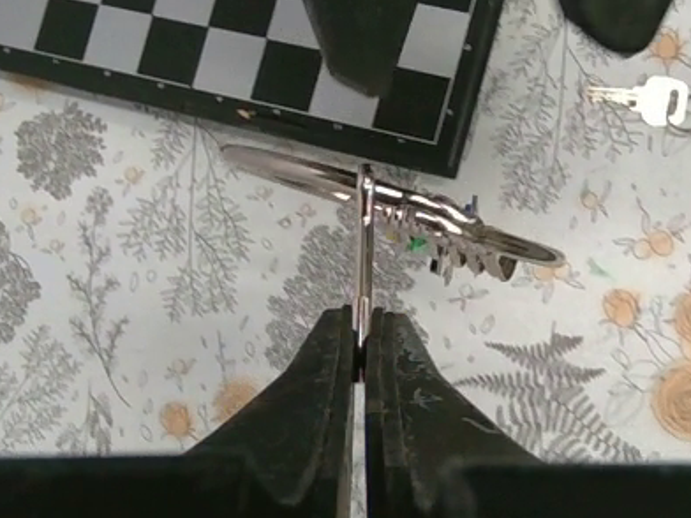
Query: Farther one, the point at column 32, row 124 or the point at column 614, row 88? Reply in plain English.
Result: Of the point at column 32, row 124 and the point at column 614, row 88, the one farther from the camera is the point at column 32, row 124.
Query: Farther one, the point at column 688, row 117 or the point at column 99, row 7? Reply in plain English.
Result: Of the point at column 688, row 117 and the point at column 99, row 7, the one farther from the camera is the point at column 99, row 7.
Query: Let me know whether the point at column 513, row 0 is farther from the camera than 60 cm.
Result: No.
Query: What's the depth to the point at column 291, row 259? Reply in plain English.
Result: From where the picture was taken, the point at column 291, row 259 is about 42.7 cm away.
